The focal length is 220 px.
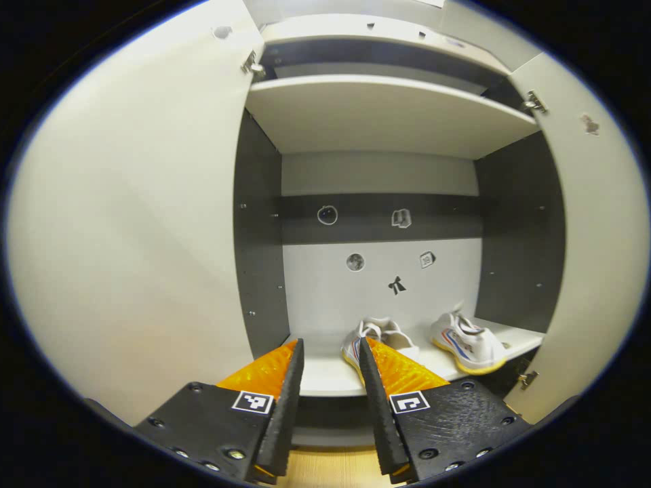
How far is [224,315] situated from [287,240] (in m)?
0.298

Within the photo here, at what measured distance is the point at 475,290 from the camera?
440mm

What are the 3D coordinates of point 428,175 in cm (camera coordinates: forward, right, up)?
(42.3, 22.9, 17.5)

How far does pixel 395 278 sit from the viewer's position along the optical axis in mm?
455

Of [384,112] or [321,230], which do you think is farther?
[321,230]

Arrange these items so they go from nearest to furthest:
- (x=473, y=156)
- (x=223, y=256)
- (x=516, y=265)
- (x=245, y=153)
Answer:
(x=223, y=256) < (x=245, y=153) < (x=516, y=265) < (x=473, y=156)

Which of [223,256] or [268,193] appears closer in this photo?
[223,256]

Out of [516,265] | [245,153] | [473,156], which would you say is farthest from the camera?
[473,156]

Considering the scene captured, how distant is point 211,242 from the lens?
6.73 inches

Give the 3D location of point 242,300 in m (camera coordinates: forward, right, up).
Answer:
(0.224, -0.094, -0.072)

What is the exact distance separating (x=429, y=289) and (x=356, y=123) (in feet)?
1.399

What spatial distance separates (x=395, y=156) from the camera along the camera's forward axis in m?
0.424

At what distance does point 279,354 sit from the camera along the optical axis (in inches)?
4.97

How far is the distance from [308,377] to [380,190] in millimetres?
415

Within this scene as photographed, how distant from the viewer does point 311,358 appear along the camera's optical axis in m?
0.320

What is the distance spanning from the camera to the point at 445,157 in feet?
1.356

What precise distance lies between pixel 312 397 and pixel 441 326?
239 mm

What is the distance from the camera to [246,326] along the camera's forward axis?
0.219m

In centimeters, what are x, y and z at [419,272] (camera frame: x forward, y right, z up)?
(44.9, 21.0, -7.3)

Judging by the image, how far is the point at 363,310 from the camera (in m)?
0.469

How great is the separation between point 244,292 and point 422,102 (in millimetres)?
377

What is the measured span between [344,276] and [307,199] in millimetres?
202

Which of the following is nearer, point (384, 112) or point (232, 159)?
point (232, 159)
